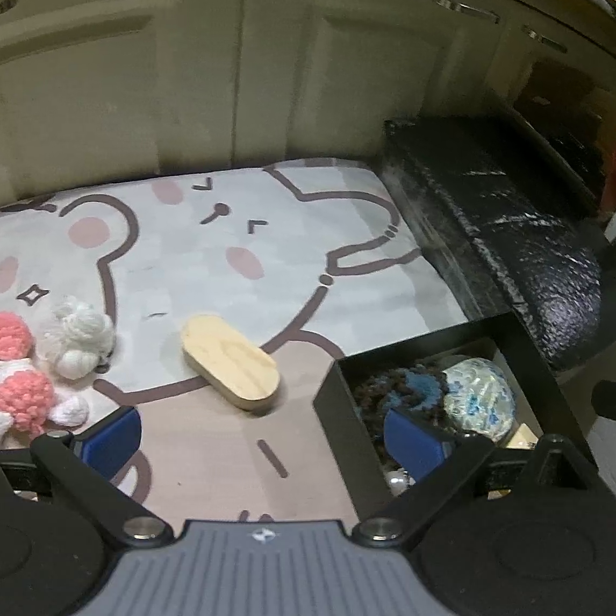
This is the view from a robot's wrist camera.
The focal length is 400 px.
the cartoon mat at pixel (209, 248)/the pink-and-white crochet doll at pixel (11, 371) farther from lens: cartoon mat
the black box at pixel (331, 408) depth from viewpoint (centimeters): 28.4
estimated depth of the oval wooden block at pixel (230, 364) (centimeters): 30.7
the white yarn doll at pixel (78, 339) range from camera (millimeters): 295
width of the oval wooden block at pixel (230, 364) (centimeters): 4.7
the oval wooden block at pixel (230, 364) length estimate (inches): 3.7
